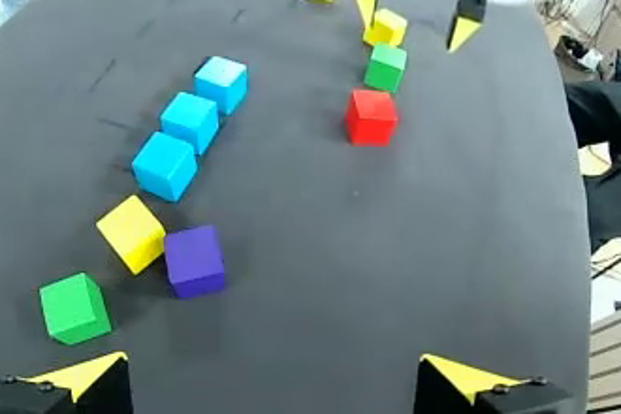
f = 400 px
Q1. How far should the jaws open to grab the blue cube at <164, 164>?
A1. It's about 3.9 centimetres across.

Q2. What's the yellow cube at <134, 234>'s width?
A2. Probably around 3.0 centimetres.

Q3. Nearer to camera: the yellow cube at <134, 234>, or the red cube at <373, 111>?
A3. It's the yellow cube.

